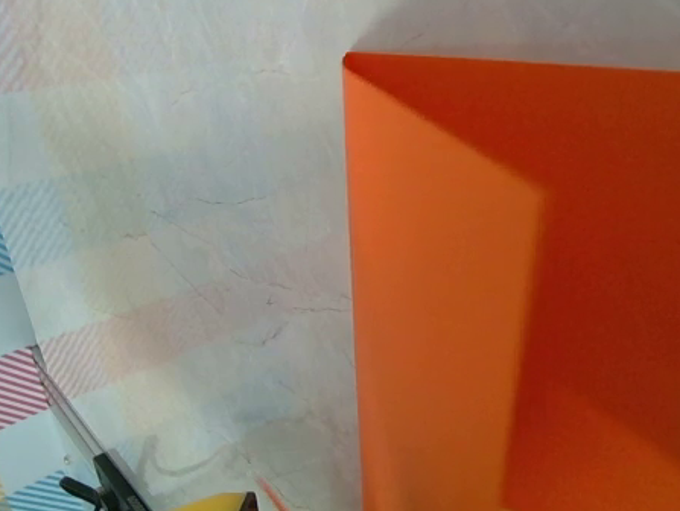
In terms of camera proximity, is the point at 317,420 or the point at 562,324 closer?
the point at 562,324

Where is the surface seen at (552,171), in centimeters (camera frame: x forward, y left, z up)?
(9.3, -3.3, 1.3)

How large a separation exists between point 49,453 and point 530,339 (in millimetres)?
719

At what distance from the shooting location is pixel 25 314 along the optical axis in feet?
2.06

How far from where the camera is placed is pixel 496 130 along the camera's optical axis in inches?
3.91

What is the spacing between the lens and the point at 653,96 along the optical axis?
0.08 meters

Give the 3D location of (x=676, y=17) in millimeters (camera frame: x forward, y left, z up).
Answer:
(78, -42, 30)

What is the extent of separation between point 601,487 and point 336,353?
0.08 metres

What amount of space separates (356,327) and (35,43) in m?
0.24

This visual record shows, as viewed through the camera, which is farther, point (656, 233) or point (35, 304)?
point (35, 304)

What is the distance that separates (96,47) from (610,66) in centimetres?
20.1

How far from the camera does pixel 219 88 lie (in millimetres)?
169

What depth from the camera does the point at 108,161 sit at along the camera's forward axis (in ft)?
0.85

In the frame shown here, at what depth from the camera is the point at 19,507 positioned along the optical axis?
667 mm

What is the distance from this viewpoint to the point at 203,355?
242 millimetres

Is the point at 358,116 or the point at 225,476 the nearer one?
the point at 358,116

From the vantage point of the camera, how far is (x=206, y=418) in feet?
0.86
